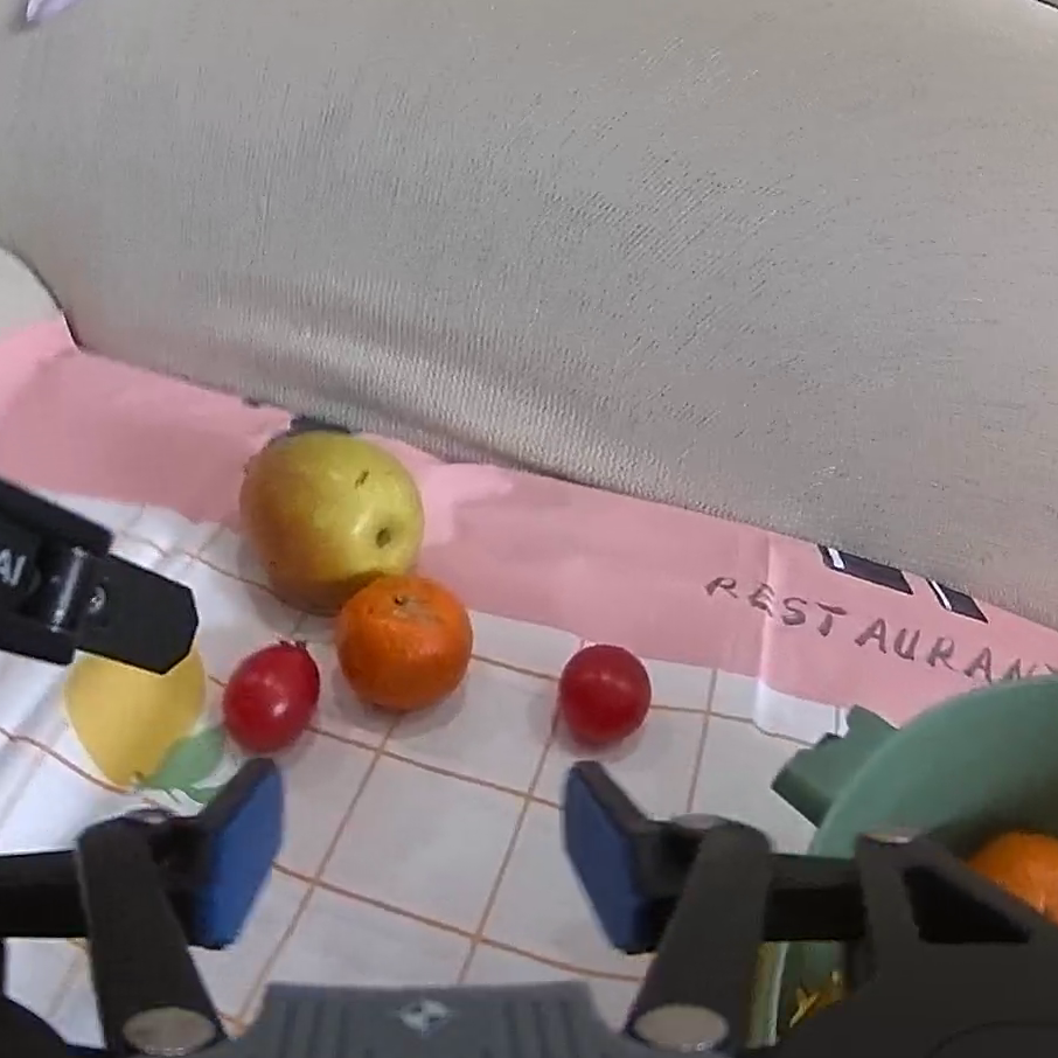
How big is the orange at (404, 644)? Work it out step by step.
True size: about 4.4 cm
Opposite edges: (400, 575), (408, 714)
Size in pixels = sqrt((408 - 400)^2 + (714 - 575)^2) = 139 px
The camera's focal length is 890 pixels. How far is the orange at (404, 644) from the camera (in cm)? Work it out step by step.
Depth = focal length * true size / size in pixels = 890 * 4.4 / 139 = 28.2 cm
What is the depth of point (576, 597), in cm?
32.6
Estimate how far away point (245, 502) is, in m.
0.309
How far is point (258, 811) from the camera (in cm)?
11.4
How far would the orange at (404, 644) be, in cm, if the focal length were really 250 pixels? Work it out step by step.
Depth = focal length * true size / size in pixels = 250 * 4.4 / 139 = 7.9 cm
